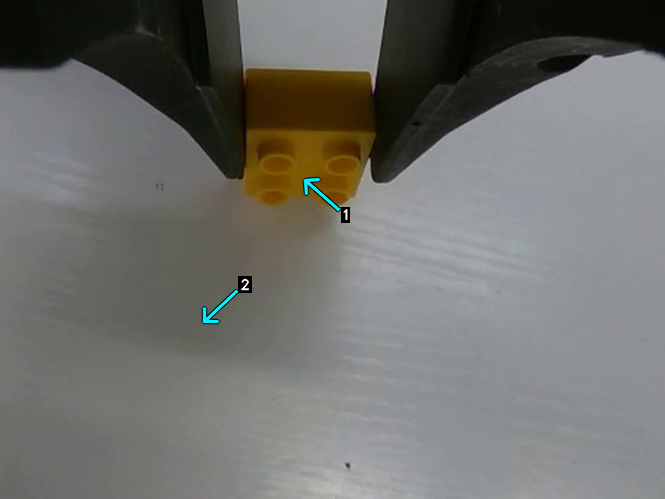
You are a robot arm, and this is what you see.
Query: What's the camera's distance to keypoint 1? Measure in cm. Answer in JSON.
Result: {"result_cm": 15.1}
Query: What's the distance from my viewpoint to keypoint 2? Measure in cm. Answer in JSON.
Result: {"result_cm": 15.5}
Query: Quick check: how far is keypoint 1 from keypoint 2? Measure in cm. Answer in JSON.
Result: {"result_cm": 4.8}
